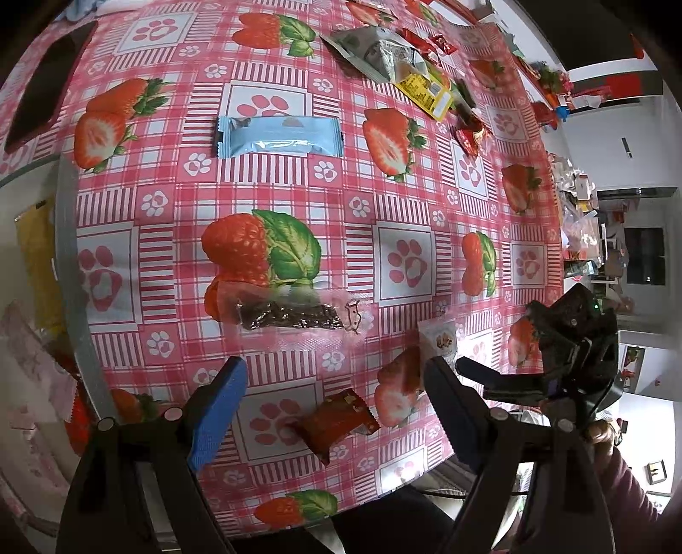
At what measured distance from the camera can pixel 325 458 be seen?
16.9 cm

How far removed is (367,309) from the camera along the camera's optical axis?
0.213 metres

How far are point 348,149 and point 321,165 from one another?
0.102 ft

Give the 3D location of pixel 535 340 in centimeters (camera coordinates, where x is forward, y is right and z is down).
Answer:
(32.6, 32.3, 8.1)

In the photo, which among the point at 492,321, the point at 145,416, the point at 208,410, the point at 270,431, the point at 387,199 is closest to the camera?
the point at 208,410

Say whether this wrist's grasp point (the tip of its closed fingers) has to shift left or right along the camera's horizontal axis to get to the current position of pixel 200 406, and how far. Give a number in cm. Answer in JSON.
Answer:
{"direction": "left", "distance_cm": 4.5}

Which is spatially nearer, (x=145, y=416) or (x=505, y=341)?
(x=145, y=416)

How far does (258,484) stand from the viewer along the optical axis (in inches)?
6.81

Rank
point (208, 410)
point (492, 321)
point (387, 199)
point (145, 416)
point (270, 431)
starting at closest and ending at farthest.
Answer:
point (208, 410) < point (145, 416) < point (270, 431) < point (387, 199) < point (492, 321)

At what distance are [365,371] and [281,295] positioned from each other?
0.097 metres

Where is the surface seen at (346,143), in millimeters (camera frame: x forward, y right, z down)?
(197, 10, -124)

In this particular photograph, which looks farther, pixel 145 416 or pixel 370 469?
pixel 370 469

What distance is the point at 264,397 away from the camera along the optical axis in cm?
17.7

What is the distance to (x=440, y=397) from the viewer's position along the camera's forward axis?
0.088 m

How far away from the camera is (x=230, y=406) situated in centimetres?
8.9

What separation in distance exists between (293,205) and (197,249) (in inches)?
2.91

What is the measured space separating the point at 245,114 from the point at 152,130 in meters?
0.073

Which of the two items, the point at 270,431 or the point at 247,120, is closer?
the point at 247,120

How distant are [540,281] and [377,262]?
305 mm

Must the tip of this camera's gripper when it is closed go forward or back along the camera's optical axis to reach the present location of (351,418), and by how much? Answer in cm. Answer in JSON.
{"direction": "forward", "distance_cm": 5.5}

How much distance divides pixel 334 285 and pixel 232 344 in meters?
0.086

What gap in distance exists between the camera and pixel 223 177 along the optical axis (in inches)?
6.19

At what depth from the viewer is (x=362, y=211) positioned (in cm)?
20.6

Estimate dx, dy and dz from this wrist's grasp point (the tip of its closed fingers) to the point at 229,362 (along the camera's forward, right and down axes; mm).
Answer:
(-31, -44, -5)

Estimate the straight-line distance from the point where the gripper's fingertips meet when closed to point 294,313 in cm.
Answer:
5.1

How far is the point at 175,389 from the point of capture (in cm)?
14.8

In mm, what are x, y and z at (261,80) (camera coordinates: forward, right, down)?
(159, -61, -174)
